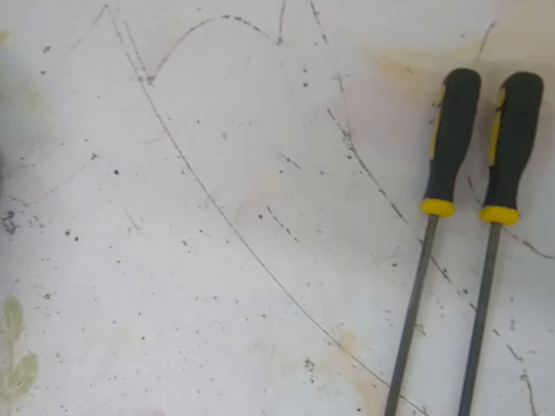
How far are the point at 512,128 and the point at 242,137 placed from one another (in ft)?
0.388

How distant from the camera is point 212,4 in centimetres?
28.4

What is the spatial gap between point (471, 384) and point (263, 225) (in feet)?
0.359

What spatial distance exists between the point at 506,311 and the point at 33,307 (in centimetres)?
23.2

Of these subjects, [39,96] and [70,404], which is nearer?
[70,404]

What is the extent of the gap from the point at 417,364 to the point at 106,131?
0.191 metres

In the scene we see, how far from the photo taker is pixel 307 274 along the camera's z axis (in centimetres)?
25.8

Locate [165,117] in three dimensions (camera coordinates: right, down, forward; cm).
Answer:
(-6.3, -4.7, 27.6)

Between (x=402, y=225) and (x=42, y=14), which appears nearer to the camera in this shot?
(x=402, y=225)

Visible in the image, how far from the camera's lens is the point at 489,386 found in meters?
0.246

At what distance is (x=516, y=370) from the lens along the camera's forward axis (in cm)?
24.7

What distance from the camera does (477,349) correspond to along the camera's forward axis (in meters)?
0.244

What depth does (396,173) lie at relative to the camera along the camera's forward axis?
26.3cm

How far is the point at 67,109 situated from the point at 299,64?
13.3 cm

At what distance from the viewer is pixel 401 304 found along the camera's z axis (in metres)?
0.254

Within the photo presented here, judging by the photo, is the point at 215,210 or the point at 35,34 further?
the point at 35,34

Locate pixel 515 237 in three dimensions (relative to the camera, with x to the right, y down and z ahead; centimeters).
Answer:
(10.0, 1.2, 25.5)

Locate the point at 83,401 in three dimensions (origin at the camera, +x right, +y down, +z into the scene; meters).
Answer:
(-0.103, 0.096, 0.254)

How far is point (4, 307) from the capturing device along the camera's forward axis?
0.868 feet

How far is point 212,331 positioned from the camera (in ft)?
0.841
